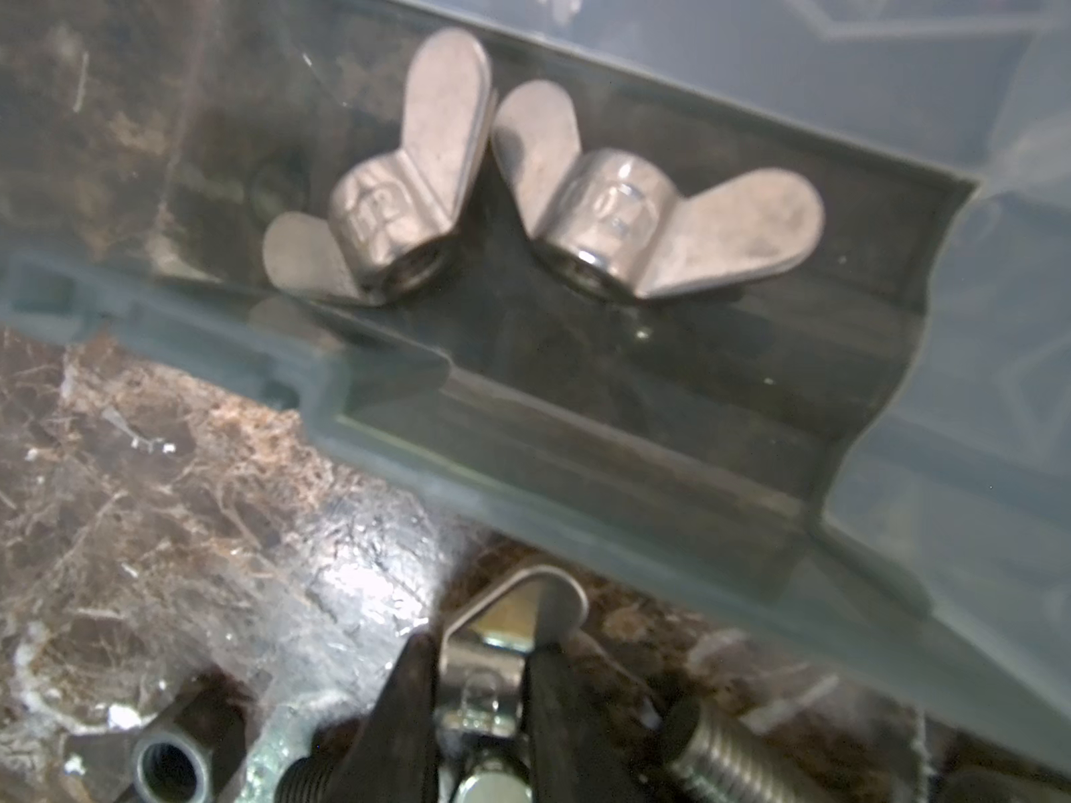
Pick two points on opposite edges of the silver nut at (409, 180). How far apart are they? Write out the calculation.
Real size ≈ 4.8 cm
Edges: (312, 297), (491, 83)
Apparent size = sqrt((491 - 312)^2 + (297 - 83)^2) = 279 px
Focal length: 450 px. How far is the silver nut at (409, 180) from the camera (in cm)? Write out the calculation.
Depth = focal length * real size / apparent size = 450 * 4.8 / 279 = 7.7 cm
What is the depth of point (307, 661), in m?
0.108
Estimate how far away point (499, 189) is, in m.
0.088
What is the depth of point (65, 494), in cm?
11.4
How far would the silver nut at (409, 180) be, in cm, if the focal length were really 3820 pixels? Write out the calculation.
Depth = focal length * real size / apparent size = 3820 * 4.8 / 279 = 65.7 cm
